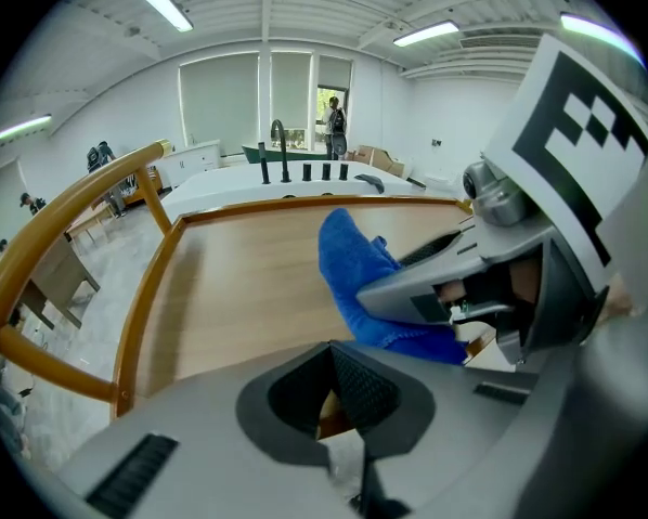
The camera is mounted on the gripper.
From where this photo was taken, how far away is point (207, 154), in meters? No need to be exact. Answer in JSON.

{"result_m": 2.21}

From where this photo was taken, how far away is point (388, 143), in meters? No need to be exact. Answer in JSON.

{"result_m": 3.31}

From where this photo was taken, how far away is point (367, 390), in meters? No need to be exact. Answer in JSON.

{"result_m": 0.07}

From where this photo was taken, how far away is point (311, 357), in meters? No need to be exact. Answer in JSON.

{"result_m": 0.09}

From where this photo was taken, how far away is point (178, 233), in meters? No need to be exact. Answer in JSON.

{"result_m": 0.21}

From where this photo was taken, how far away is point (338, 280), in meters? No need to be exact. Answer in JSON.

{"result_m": 0.14}

